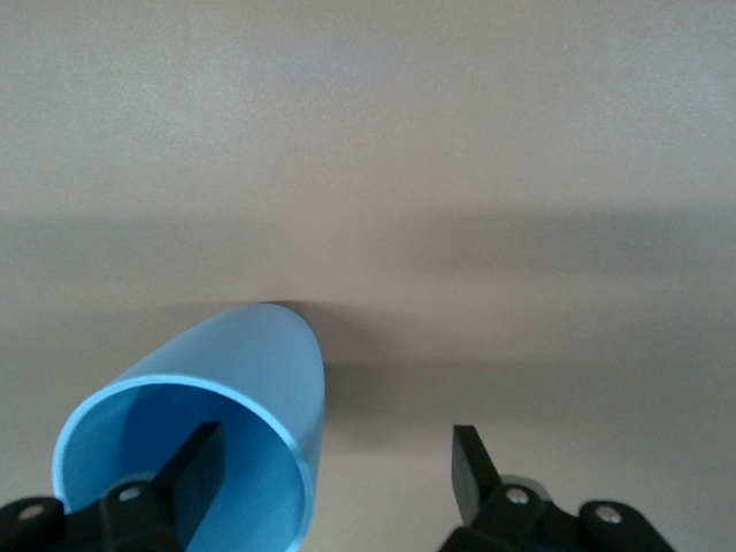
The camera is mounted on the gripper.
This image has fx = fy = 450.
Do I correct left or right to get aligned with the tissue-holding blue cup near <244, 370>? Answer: left
